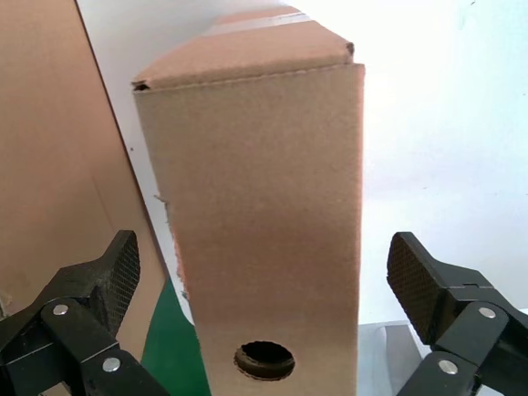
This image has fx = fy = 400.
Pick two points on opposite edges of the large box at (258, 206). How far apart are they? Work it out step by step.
Physical size: about 5.1 cm
Endpoints: (166, 206), (359, 208)
Apparent size = sqrt((359 - 166)^2 + (208 - 206)^2) = 193 px
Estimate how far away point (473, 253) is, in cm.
41.4
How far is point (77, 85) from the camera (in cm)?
30.1
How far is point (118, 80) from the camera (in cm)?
33.9
